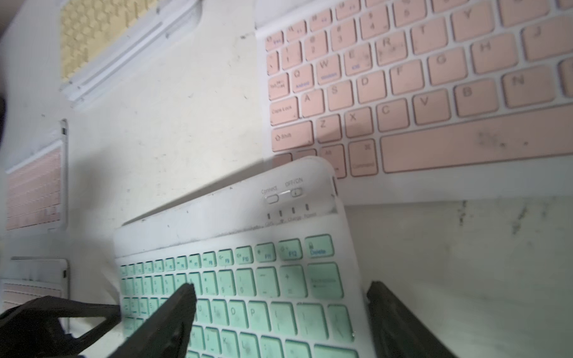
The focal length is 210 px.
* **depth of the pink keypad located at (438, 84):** 0.115 meters
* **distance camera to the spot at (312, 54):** 0.145 meters
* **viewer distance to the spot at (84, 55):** 0.245 meters
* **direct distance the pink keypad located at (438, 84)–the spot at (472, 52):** 0.019 meters
